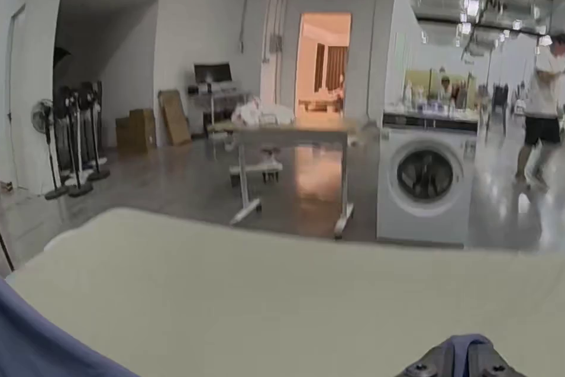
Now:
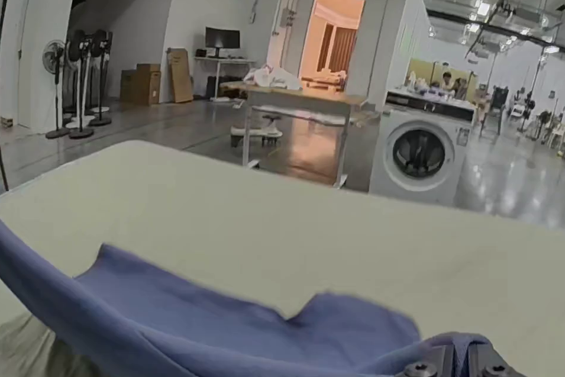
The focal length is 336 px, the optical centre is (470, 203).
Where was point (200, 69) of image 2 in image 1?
[194, 107]
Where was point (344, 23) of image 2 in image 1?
[334, 41]
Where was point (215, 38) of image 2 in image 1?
[205, 73]
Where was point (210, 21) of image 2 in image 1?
[197, 57]
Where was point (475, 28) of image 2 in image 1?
[467, 28]
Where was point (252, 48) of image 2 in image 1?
[244, 78]
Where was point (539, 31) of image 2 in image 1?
[531, 22]
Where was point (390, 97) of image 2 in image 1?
[387, 118]
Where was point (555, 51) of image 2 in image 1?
[550, 41]
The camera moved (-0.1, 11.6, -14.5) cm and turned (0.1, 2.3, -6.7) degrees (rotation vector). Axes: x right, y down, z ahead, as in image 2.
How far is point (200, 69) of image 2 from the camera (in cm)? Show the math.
In image 1: (194, 107)
Lens distortion: too large to triangulate
Depth by eye ≈ 434.8 cm
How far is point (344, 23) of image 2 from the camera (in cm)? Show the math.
In image 1: (334, 41)
Lens distortion: too large to triangulate
Depth by eye ≈ 636.6 cm
